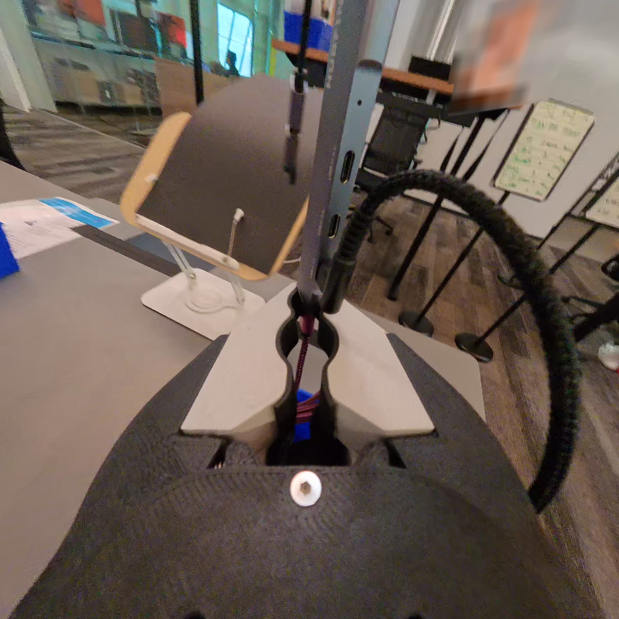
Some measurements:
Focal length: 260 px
**Question:** What's the distance to the printed sheet @ column 47, row 221 from the camera position?
**Answer:** Roughly 69 cm.

**Question:** The printed sheet @ column 47, row 221 from the grey hub @ column 335, row 161, distance?
**Answer:** My estimate is 95 cm.

**Question:** Tell me which of the grey hub @ column 335, row 161 and the spot at column 486, row 170 sits nearer to the lens.
**Answer:** The grey hub @ column 335, row 161.

**Question:** Need to know how much deeper the spot at column 230, row 235 is than the spot at column 552, row 459.
**Answer:** by 37 cm

**Question:** What's the camera depth reading for the spot at column 279, row 142?
**Answer:** It's about 46 cm away.

**Question:** How long would a straight line from the spot at column 495, row 288 to the spot at column 552, row 459 be?
**Answer:** About 294 cm, straight-line.

**Question:** Which sits further from the lens, the spot at column 571, row 270 or the spot at column 109, row 254?
**Answer:** The spot at column 571, row 270 is deeper.

**Question:** distance camera the spot at column 495, row 288
**Answer:** Its depth is about 246 cm.

